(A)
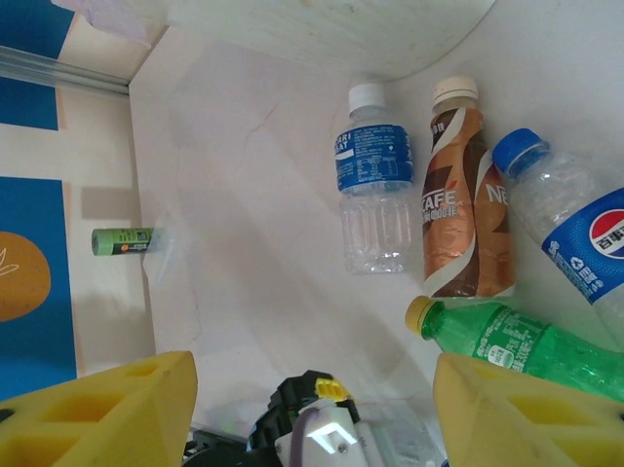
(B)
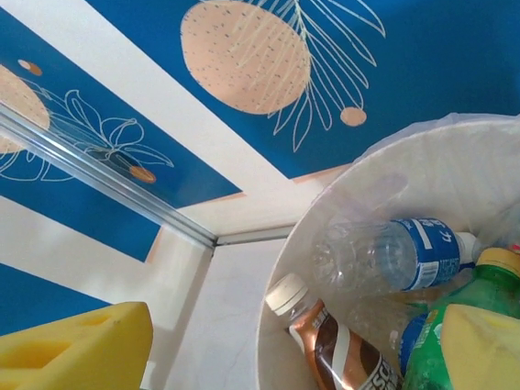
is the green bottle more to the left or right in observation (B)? right
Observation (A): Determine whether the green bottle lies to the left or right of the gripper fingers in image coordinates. right
